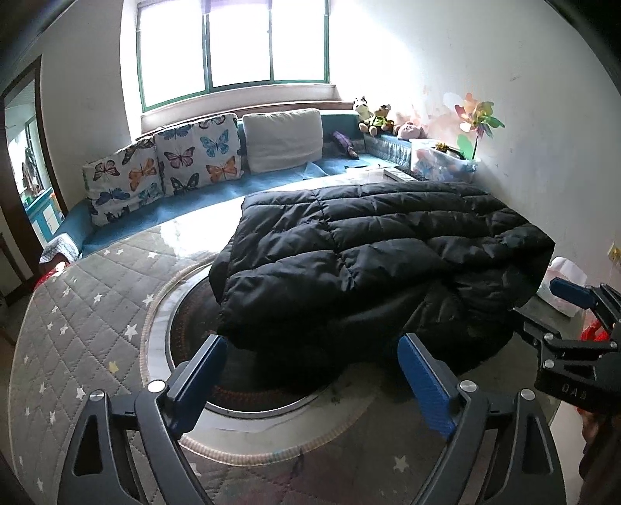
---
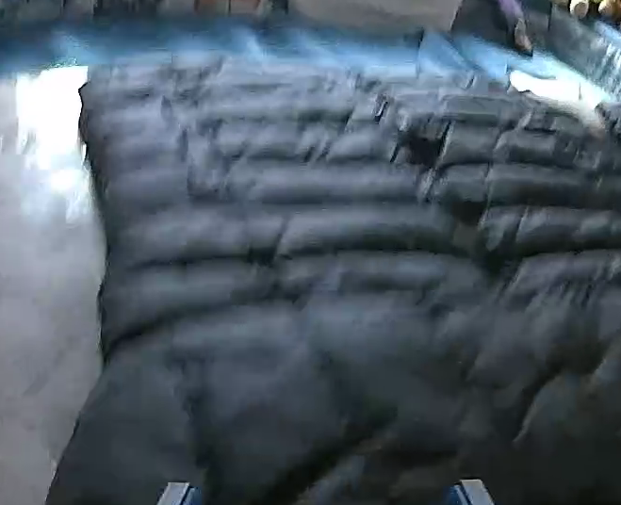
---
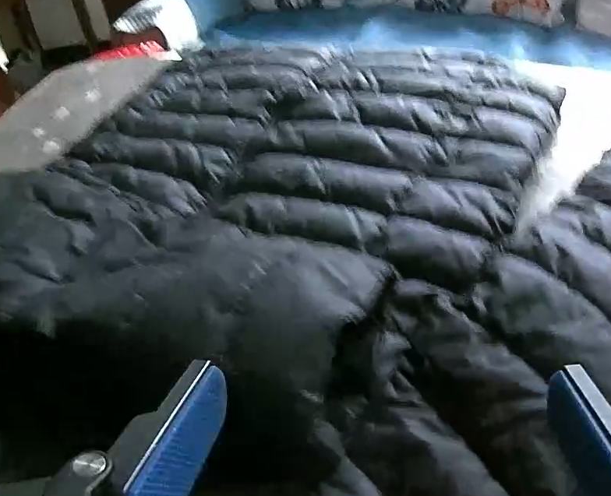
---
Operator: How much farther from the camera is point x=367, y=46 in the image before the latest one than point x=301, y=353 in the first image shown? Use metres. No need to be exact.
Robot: 1.32 m
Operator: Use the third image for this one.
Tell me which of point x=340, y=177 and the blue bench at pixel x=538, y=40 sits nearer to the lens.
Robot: point x=340, y=177
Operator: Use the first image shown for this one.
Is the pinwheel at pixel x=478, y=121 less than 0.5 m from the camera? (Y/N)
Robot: N
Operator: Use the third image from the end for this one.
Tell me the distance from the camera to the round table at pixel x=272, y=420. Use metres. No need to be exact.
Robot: 0.18 m
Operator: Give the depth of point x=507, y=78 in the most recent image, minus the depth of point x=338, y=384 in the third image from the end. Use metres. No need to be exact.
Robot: 0.17 m
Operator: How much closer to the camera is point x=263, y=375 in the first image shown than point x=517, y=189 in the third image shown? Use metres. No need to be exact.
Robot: 0.06 m
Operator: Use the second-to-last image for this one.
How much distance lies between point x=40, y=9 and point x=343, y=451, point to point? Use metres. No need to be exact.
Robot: 1.51 m
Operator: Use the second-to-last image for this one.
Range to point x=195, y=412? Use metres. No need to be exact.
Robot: 0.20 m
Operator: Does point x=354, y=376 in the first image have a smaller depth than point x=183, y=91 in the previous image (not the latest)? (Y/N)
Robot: Y
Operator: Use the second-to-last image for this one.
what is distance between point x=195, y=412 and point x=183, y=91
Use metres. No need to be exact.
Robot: 0.28 m
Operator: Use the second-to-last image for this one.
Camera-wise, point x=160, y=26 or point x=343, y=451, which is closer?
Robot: point x=343, y=451
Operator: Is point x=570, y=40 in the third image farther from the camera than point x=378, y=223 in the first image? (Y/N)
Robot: Y
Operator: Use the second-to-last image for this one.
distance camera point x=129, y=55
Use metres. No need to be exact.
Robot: 1.20 m
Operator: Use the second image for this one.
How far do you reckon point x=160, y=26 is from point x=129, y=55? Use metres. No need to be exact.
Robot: 0.22 m
